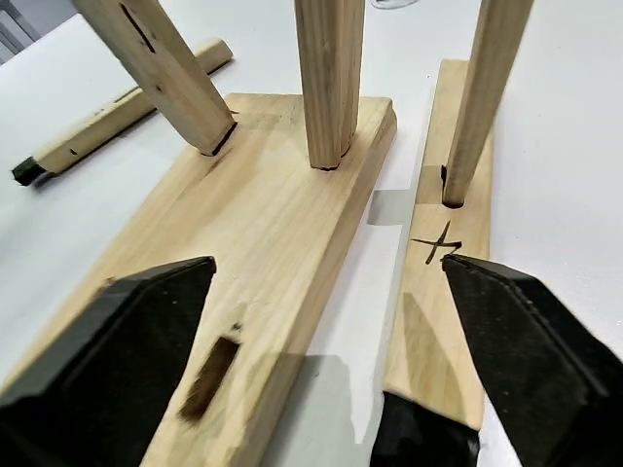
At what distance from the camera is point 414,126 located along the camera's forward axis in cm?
20.5

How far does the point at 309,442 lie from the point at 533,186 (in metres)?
0.17

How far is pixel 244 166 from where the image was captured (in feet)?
0.62

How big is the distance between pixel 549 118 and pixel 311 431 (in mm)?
220

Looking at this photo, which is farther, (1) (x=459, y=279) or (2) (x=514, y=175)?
(2) (x=514, y=175)

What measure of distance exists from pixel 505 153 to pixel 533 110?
41mm

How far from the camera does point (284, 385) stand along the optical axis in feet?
0.43

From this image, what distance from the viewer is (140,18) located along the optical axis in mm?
147

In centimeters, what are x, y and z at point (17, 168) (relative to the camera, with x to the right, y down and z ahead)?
(-29.3, -7.9, 28.2)

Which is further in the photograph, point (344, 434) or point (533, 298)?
point (344, 434)

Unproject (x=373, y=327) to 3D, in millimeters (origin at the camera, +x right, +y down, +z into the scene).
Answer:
(26, 38, 143)

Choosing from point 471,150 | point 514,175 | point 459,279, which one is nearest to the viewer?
point 459,279

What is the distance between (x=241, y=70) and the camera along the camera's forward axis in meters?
0.30

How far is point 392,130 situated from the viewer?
0.658 feet

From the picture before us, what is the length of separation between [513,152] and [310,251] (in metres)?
0.14

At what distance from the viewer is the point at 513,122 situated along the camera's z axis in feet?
0.61

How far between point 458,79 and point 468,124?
4.03 inches

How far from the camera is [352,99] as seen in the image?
15.5 cm

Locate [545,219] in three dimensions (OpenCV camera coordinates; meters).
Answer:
(0.114, -0.015, 0.150)

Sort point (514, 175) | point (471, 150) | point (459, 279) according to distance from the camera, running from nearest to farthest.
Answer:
point (459, 279) < point (471, 150) < point (514, 175)

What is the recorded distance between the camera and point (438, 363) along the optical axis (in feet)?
0.37

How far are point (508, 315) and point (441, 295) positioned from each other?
0.199 ft

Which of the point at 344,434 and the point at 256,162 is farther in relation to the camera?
the point at 256,162
